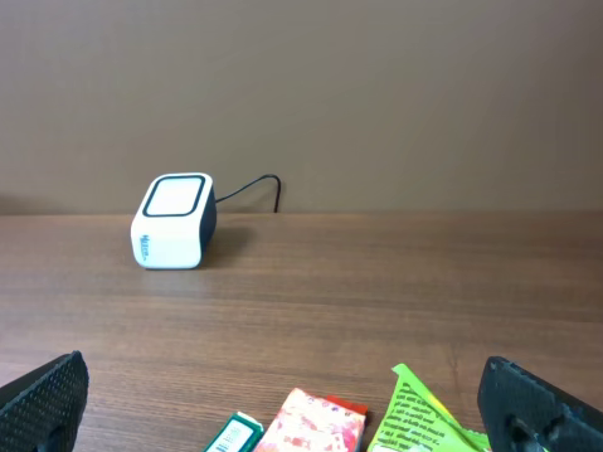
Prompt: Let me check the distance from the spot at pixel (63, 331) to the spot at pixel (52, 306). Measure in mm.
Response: About 60 mm.

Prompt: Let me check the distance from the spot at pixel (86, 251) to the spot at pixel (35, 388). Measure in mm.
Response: About 555 mm.

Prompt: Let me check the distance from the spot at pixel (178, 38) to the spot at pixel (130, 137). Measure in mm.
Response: About 174 mm.

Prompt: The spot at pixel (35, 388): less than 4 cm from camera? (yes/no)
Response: No.

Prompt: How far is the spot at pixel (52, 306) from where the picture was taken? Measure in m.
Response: About 0.449 m.

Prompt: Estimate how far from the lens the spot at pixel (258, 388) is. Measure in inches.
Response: About 12.9 in.

